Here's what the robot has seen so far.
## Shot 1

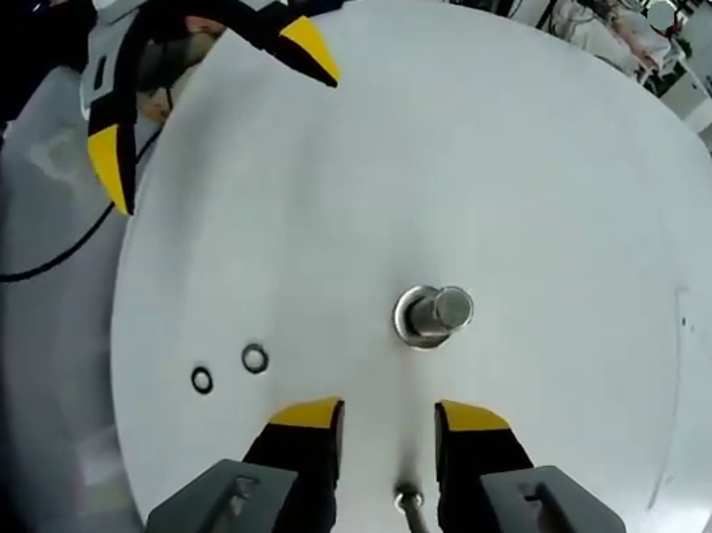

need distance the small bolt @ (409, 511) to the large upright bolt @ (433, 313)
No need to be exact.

approx. 121 millimeters

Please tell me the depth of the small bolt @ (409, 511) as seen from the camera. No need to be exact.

approx. 116 millimeters

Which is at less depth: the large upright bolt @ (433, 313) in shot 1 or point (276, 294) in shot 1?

the large upright bolt @ (433, 313) in shot 1

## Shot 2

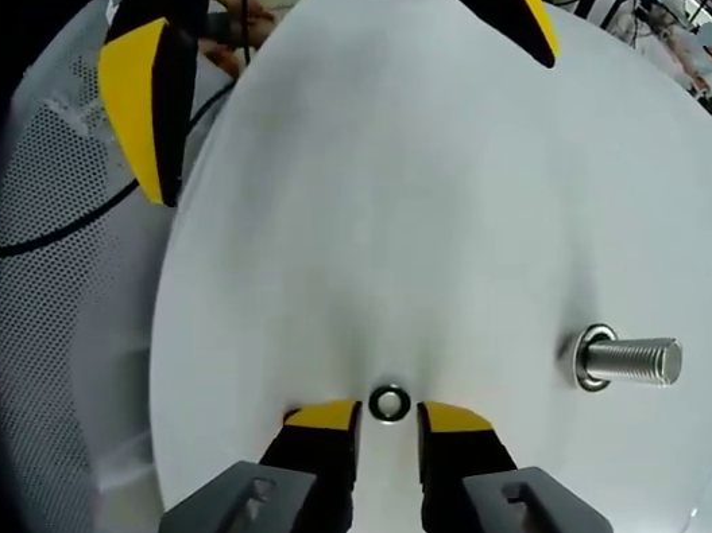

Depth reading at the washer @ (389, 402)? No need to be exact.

approx. 120 millimeters

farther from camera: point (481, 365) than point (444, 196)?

no

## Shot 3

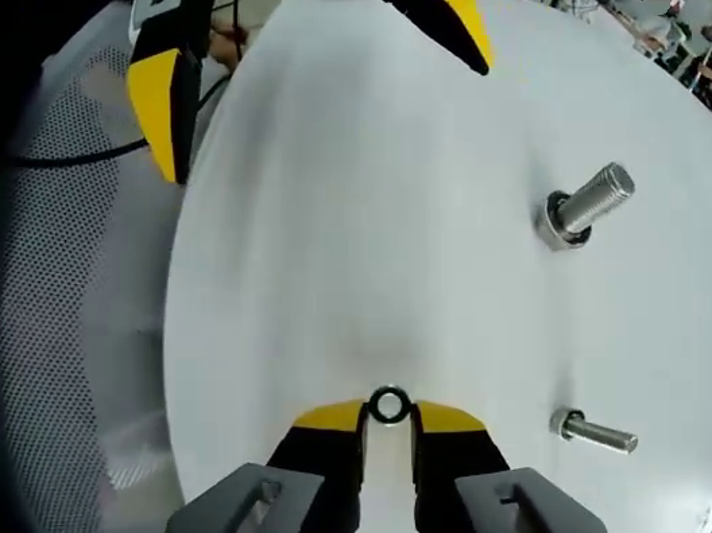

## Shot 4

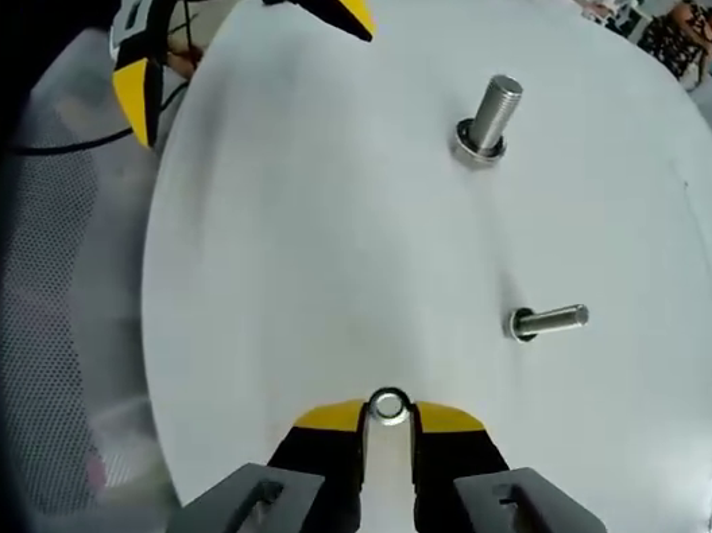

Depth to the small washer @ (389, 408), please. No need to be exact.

approx. 121 millimeters

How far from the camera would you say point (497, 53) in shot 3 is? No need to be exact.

approx. 195 millimeters

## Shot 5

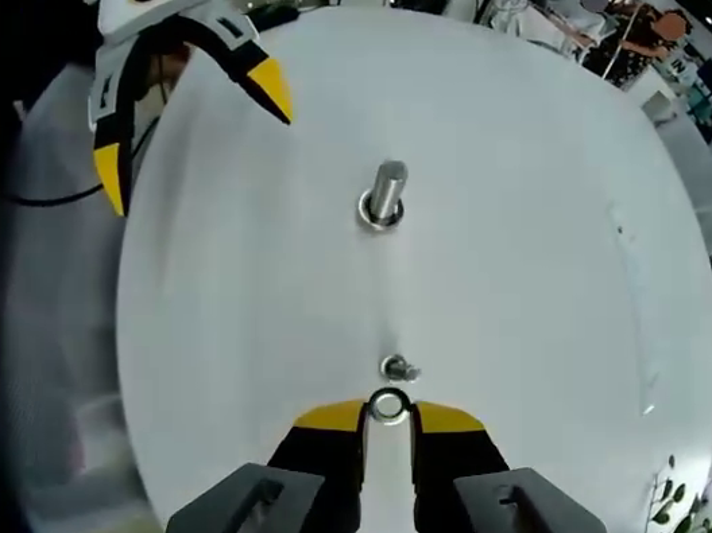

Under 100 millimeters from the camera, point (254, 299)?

no

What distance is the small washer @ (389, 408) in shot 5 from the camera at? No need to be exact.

approx. 119 millimeters

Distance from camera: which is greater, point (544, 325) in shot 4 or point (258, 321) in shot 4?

point (258, 321) in shot 4

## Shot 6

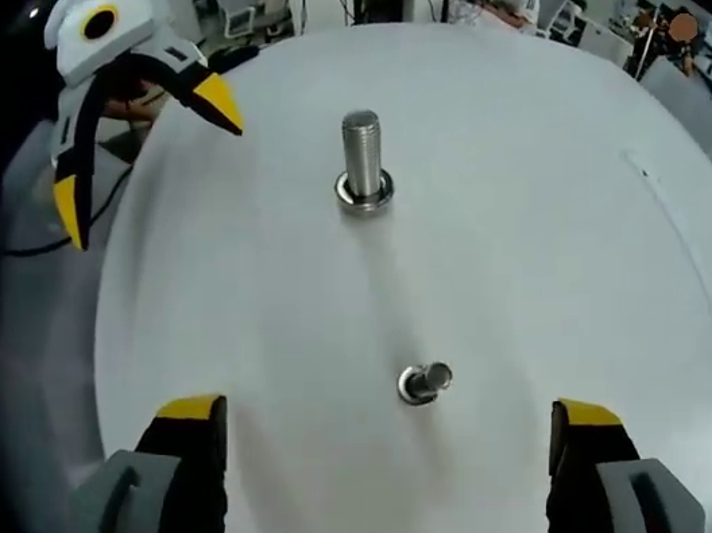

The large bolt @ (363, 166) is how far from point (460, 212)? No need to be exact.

approx. 73 millimeters

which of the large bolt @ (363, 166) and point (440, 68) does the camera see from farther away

point (440, 68)

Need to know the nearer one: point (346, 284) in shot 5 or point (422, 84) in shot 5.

point (346, 284) in shot 5

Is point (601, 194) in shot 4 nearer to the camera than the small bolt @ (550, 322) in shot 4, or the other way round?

the small bolt @ (550, 322) in shot 4

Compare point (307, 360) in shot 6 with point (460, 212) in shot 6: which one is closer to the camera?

point (307, 360) in shot 6

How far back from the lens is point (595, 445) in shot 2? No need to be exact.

approx. 97 millimeters

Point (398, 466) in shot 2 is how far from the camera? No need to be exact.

approx. 112 millimeters

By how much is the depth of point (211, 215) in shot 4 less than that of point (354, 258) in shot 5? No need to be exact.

47 millimeters

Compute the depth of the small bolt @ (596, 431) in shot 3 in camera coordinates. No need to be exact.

approx. 80 millimeters

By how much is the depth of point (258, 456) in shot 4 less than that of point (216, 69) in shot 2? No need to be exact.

39 millimeters

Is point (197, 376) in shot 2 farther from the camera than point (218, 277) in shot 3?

no

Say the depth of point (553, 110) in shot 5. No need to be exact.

approx. 317 millimeters

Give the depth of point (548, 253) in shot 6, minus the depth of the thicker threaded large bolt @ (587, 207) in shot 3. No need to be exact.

54 millimeters

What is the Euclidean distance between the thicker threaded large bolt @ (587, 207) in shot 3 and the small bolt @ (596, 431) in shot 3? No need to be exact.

approx. 111 millimeters

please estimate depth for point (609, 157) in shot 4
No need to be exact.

approx. 171 millimeters

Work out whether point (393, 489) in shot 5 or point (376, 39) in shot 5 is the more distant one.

point (376, 39) in shot 5

